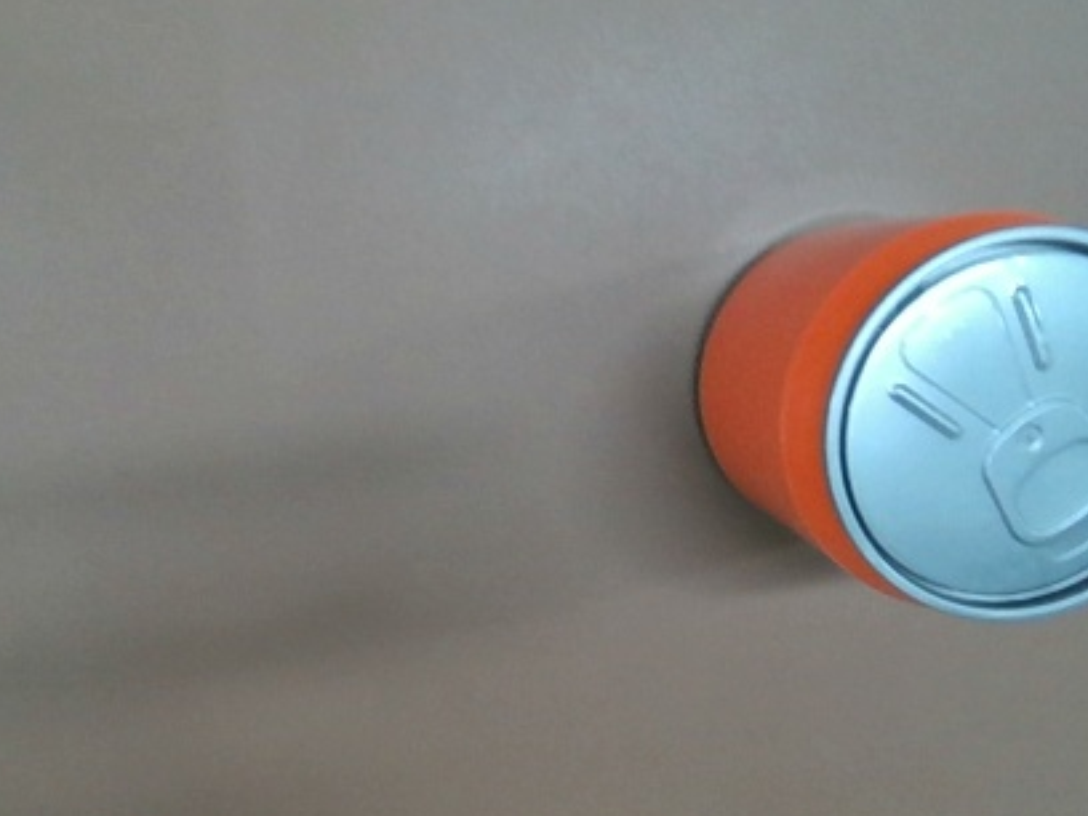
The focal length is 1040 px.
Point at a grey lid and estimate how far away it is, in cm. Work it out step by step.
Location: (1022, 430)
Opposite edges: (1024, 228), (1024, 614)
Size in pixels = 614 − 228 = 386 px
Physical size ≈ 16.3 cm
Distance from the camera = focal length × physical size / size in pixels = 1040 × 16.3 / 386 = 43.9 cm
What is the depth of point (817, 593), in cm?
65.2
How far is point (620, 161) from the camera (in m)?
0.591
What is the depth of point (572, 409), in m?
0.624
